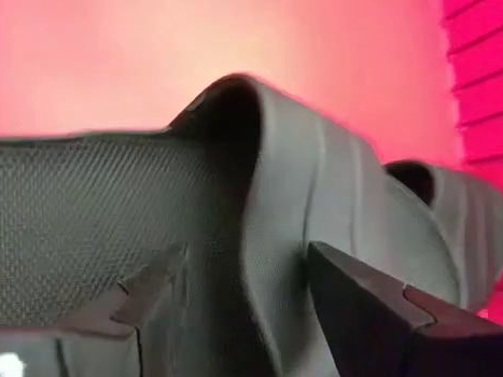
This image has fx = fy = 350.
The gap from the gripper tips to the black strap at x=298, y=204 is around 2.2 cm.
